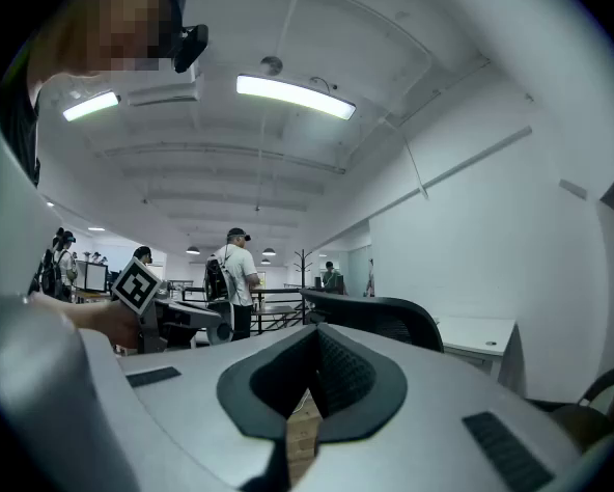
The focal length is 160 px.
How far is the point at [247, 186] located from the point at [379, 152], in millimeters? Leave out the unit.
3470
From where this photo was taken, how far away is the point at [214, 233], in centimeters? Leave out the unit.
620
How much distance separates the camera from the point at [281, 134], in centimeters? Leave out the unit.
237
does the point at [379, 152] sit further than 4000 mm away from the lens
No
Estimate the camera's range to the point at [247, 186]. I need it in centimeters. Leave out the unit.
414
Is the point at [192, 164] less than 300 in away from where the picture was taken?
Yes
